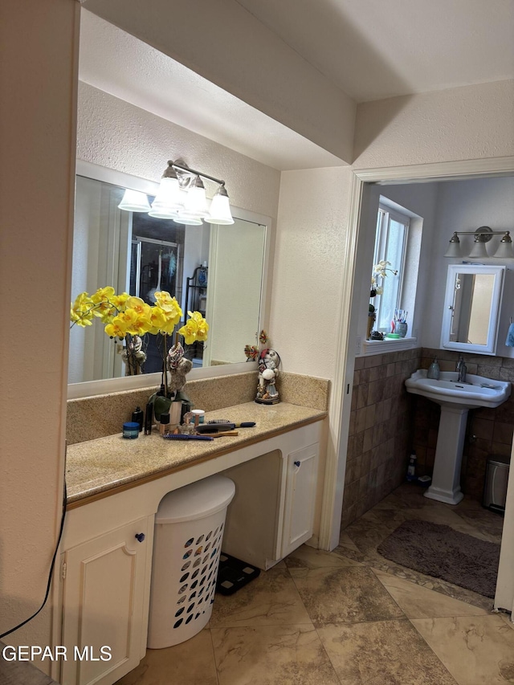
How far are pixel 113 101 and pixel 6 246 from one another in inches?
37.1

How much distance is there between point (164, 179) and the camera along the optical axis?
7.13 ft

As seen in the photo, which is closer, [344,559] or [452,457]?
[344,559]

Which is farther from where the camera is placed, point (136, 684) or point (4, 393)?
point (136, 684)

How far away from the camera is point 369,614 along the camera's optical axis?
239 cm

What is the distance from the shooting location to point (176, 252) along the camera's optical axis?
2379 mm

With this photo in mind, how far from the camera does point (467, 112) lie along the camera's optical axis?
2396 millimetres

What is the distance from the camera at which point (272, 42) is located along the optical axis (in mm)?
2082

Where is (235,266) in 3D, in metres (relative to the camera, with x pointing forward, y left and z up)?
(2.78, 0.11, 0.40)

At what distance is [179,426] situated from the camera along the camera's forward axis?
219 cm

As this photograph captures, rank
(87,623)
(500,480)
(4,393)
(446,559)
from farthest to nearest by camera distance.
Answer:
(500,480), (446,559), (87,623), (4,393)

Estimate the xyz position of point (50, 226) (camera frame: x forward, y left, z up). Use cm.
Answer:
(141, 56, 31)

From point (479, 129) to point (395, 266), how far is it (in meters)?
1.71

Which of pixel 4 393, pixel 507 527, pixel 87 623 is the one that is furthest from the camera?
pixel 507 527

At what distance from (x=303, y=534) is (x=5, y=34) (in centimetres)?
254

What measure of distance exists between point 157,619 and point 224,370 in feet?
3.95

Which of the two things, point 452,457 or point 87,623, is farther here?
point 452,457

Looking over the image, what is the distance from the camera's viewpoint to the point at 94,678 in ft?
5.49

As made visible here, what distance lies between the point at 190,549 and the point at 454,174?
203 centimetres

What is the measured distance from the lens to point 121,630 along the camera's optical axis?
175cm

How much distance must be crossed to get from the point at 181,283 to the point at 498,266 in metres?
2.59

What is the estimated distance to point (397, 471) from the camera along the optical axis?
408 cm

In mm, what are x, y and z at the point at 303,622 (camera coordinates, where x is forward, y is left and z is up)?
(2297, -203, -1230)
